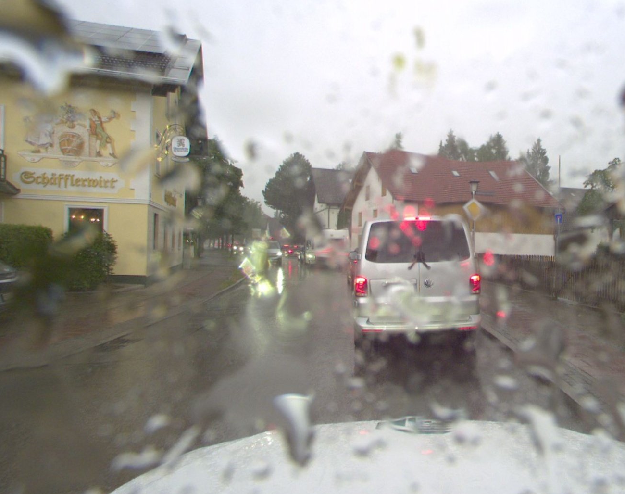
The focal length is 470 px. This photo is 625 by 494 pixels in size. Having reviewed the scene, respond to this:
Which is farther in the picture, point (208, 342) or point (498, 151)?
point (498, 151)

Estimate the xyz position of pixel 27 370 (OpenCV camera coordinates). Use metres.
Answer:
(-3.71, 1.64, 7.28)

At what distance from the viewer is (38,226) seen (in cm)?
1424

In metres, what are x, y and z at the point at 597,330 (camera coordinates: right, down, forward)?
(4.55, 1.32, 6.67)

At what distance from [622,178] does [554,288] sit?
20805 millimetres

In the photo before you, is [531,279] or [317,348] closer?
[317,348]

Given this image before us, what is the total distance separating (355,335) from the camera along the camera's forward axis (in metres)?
6.33

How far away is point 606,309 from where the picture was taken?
823 cm

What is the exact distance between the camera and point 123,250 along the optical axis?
17.1m

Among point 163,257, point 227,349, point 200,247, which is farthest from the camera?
point 200,247

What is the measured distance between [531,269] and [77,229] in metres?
13.0

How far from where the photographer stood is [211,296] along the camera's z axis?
51.2 feet

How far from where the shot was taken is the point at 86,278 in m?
15.1

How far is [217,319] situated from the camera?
10.6 metres

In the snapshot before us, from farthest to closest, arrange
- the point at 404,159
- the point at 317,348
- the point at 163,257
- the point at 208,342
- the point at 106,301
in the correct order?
the point at 404,159
the point at 163,257
the point at 106,301
the point at 208,342
the point at 317,348

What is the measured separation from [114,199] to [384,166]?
2488 cm

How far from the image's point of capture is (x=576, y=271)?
9.62 m

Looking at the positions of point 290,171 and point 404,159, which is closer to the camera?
point 404,159

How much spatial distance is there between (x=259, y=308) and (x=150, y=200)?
23.8 ft

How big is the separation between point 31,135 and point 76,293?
5.62 metres

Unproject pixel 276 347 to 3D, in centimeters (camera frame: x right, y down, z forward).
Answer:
(-46, 149, 732)

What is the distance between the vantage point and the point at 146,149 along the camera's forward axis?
17118mm

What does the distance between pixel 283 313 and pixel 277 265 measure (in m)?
27.5
